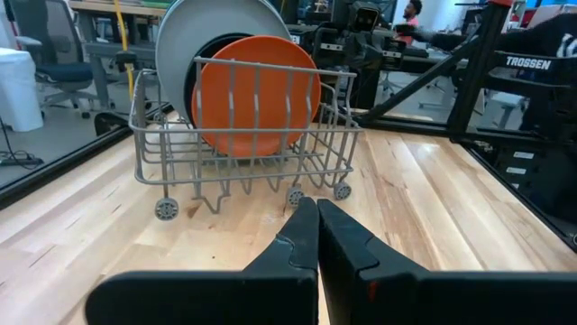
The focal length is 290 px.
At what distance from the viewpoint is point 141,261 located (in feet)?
0.975

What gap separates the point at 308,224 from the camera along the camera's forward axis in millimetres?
84

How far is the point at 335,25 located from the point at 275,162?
31.3 cm

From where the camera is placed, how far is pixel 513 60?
75.7 cm

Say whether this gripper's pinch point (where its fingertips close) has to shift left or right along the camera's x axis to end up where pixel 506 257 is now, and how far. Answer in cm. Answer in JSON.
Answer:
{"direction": "right", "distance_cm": 25.0}

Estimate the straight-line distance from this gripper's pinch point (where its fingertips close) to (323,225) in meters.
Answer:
0.021

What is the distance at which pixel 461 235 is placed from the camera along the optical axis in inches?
15.10

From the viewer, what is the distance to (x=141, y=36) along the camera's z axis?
2536mm

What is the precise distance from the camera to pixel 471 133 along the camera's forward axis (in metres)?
0.726

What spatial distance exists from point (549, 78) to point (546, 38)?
0.399ft

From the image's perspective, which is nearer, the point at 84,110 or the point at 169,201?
the point at 169,201

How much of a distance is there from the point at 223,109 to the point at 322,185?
192 millimetres

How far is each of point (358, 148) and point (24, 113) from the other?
2.952 metres

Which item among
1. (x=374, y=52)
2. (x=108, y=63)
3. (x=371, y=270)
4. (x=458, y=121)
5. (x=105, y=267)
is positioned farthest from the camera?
(x=108, y=63)

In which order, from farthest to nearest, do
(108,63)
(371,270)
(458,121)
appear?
(108,63) > (458,121) > (371,270)

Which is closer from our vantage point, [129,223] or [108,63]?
[129,223]

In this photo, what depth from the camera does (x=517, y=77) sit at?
2.522 feet

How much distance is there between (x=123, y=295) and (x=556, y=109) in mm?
970

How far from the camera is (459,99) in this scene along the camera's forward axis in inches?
27.72

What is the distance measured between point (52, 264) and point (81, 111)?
3314 mm

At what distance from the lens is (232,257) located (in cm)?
31.3

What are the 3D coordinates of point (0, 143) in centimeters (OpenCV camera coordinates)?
(-220.8, -16.8, 219.9)

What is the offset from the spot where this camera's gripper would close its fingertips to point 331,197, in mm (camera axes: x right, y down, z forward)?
(51, 30, 335)

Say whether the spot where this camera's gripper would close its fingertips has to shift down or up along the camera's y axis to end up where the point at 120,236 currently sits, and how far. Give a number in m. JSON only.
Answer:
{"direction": "down", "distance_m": 0.061}

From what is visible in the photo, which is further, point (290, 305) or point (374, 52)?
point (374, 52)

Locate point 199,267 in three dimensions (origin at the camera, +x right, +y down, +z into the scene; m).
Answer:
(-0.093, 0.105, 0.298)

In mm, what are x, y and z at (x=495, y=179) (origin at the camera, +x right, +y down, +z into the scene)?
(387, 26, 548)
